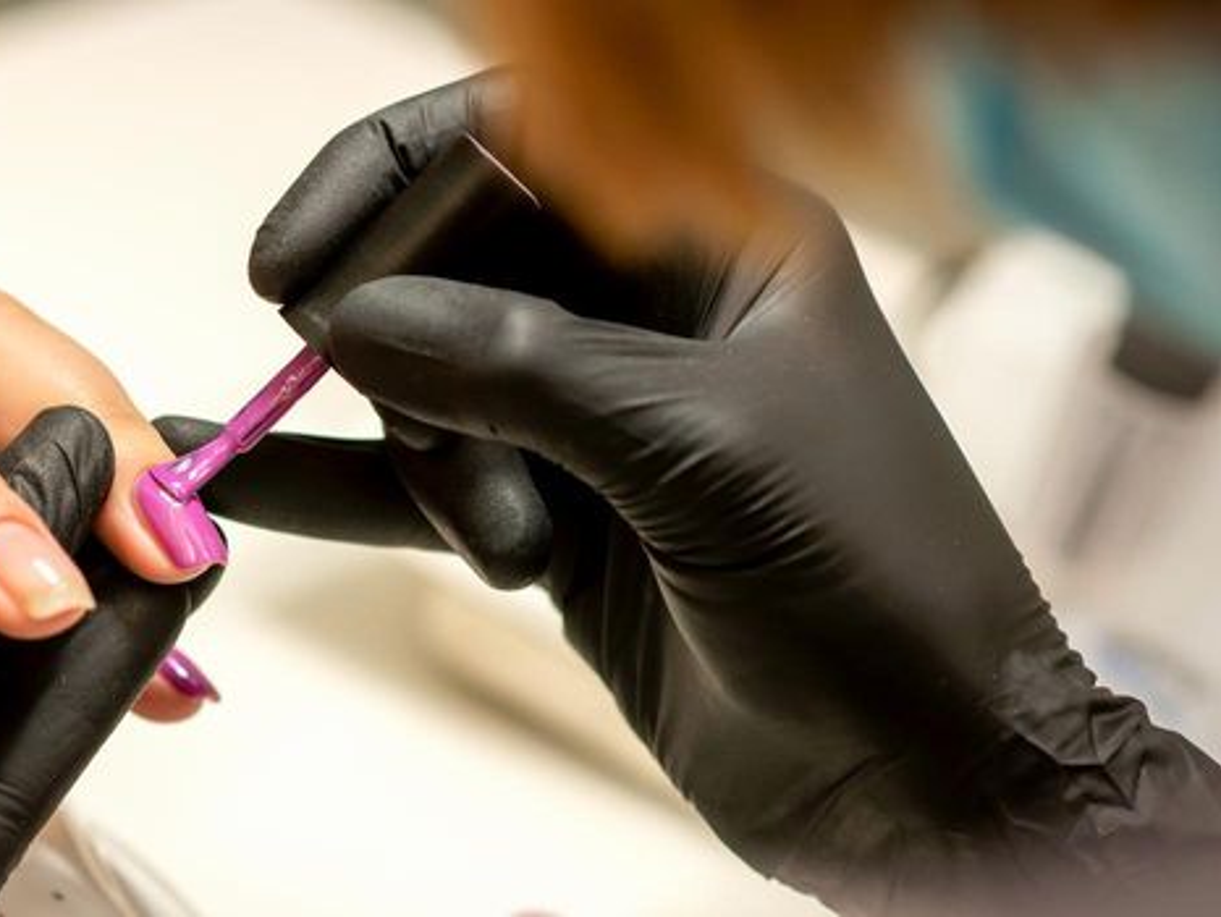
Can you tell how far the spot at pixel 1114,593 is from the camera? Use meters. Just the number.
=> 0.489
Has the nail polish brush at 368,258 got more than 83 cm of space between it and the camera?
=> No
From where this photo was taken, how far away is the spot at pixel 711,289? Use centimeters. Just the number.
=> 36.7
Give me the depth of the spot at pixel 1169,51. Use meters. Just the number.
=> 0.274
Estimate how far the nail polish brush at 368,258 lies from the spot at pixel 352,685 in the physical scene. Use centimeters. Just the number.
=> 10.5
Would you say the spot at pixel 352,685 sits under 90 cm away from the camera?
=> Yes
